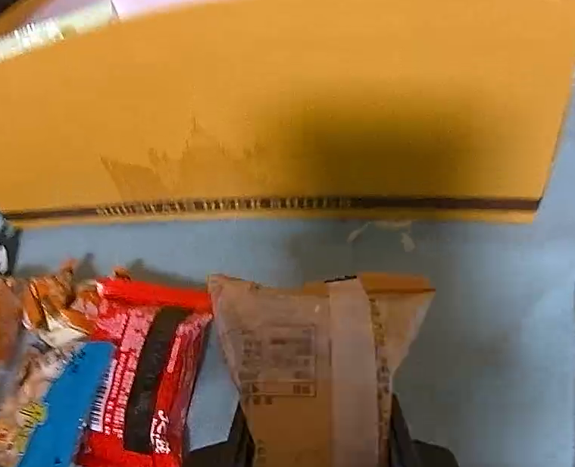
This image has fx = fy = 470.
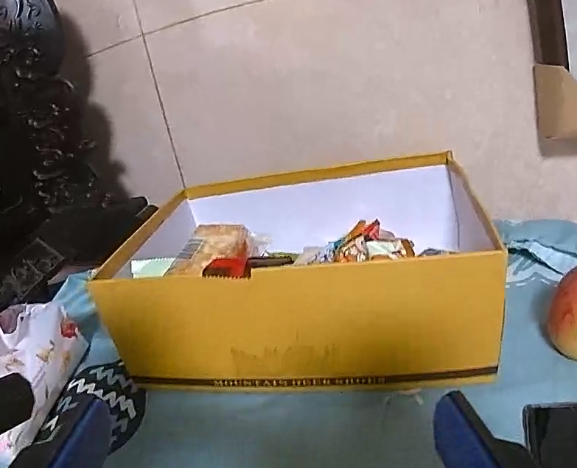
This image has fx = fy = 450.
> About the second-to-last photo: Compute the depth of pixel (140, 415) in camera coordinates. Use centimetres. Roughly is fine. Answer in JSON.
{"result_cm": 16}
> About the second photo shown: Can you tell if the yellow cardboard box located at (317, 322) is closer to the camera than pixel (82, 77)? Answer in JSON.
{"result": true}
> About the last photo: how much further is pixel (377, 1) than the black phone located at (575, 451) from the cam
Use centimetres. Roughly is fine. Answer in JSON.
{"result_cm": 24}
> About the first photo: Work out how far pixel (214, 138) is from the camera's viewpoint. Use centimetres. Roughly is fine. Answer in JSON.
{"result_cm": 20}
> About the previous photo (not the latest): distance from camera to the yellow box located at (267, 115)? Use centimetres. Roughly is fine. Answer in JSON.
{"result_cm": 19}
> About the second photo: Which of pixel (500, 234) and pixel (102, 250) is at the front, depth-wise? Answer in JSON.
{"result": "pixel (500, 234)"}
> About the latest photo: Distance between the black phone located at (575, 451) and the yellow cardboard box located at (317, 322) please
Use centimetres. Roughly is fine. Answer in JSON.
{"result_cm": 21}
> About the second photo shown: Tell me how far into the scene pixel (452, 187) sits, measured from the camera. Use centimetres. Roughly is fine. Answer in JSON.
{"result_cm": 47}
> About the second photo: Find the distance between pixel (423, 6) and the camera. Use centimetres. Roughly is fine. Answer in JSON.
{"result_cm": 46}
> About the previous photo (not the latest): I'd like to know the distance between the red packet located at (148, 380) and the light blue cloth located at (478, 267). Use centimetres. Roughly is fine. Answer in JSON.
{"result_cm": 15}
